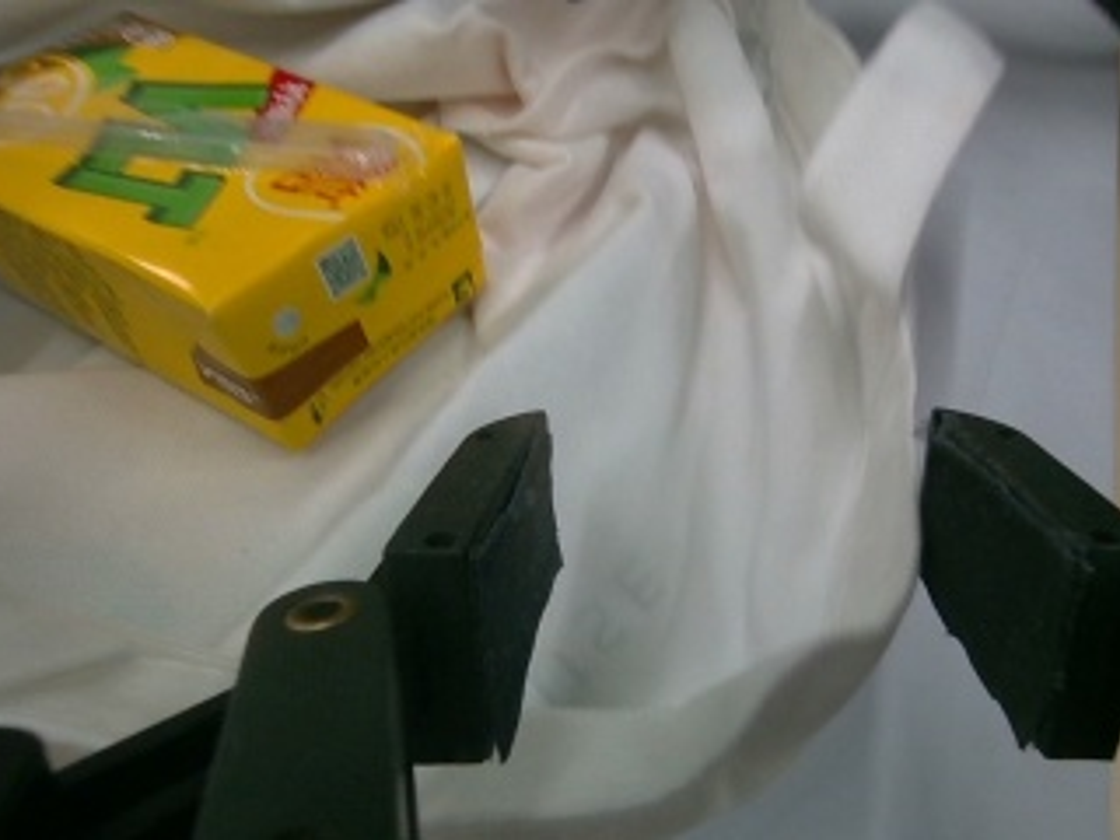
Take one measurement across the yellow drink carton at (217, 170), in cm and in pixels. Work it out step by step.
Actual span ≈ 7.2 cm
Endpoints: (119, 348), (274, 70)
Span in the image = √((274 - 119)² + (348 - 70)²) = 318 px
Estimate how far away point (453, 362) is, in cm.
17.8
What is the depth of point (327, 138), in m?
0.161
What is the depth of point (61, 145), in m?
0.154
